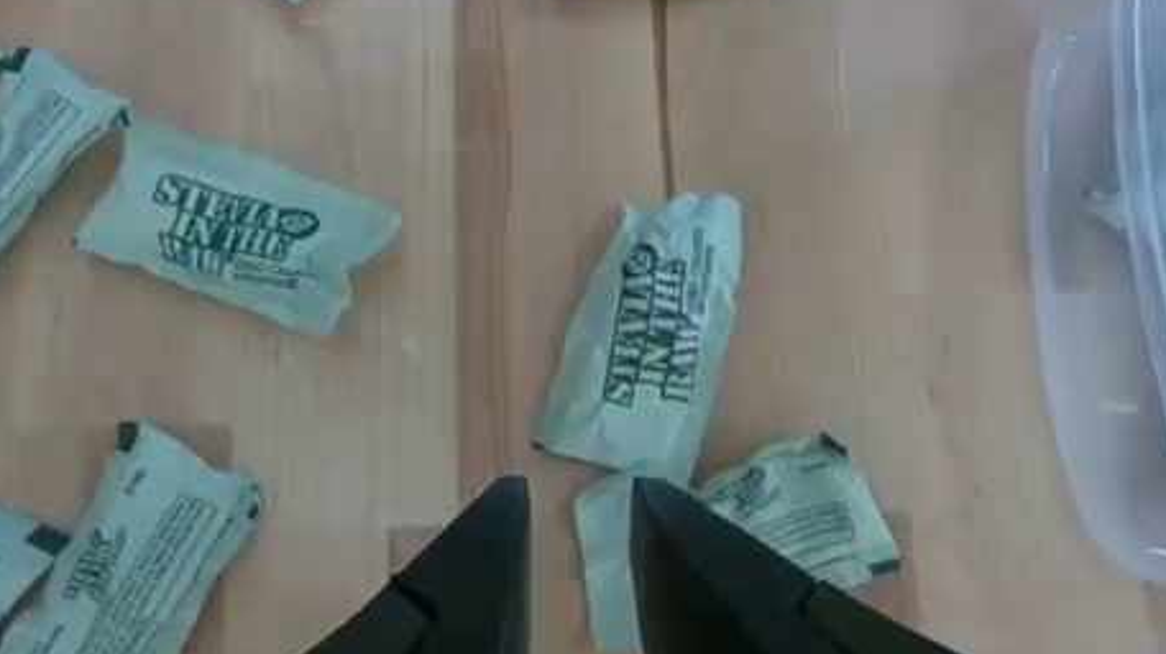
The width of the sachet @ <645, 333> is 3.0 centimetres.
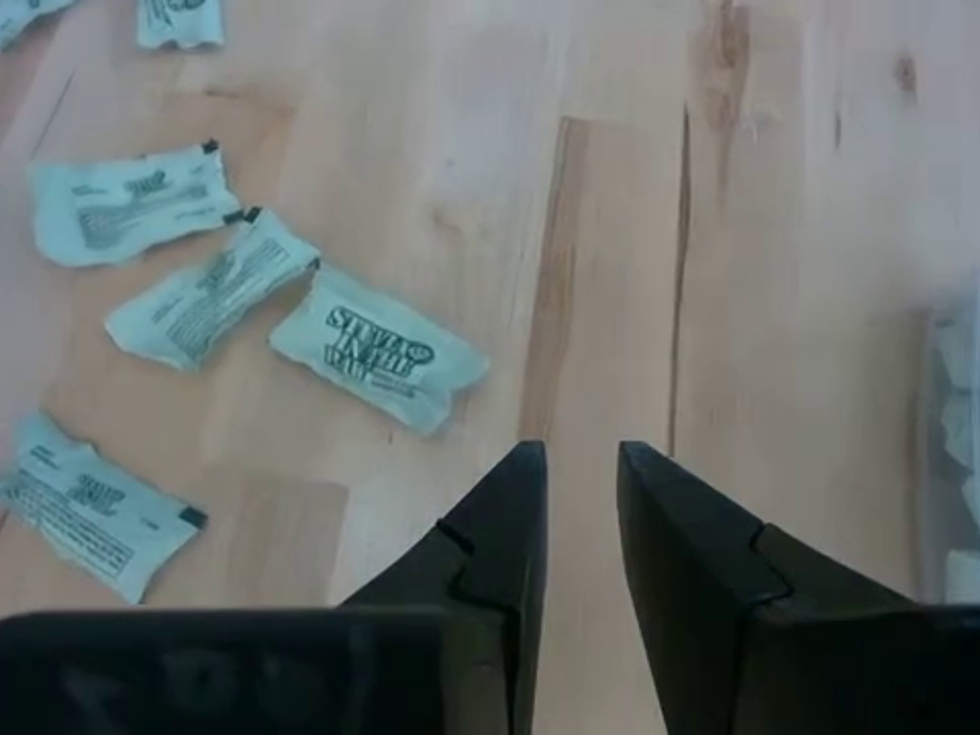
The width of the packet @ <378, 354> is 3.0 centimetres.
